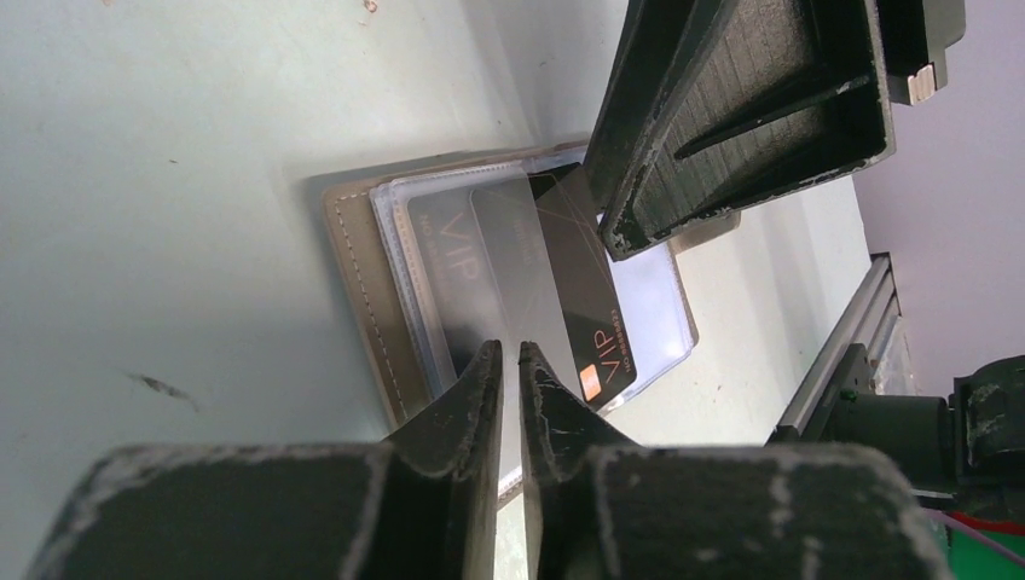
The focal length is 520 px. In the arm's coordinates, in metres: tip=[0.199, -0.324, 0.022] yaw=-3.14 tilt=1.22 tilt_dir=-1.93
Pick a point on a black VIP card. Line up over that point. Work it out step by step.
Black VIP card: pixel (585, 297)
Going straight down, the gripper lands at: (471, 356)
Gap right in the picture ≈ 0.041 m
Gap up in the picture ≈ 0.022 m
Picture right, in the arm's axes = (cos(yaw), sin(yaw)) = (cos(-3.14), sin(-3.14)) = (-1.000, -0.002)
Picture up, in the arm's axes = (-sin(yaw), cos(yaw)) = (0.002, -1.000)
Move = gap right × picture right + gap up × picture up = 0.041 × (-1.000, -0.002) + 0.022 × (0.002, -1.000) = (-0.041, -0.022) m
New position = tip + move = (0.199, -0.324) + (-0.041, -0.022) = (0.158, -0.346) m
Distance to move = √((-0.041)² + (-0.022)²) = 0.047 m
Lined up before the move (within 0.02 m)? 0.047 ≥ 0.02, so no
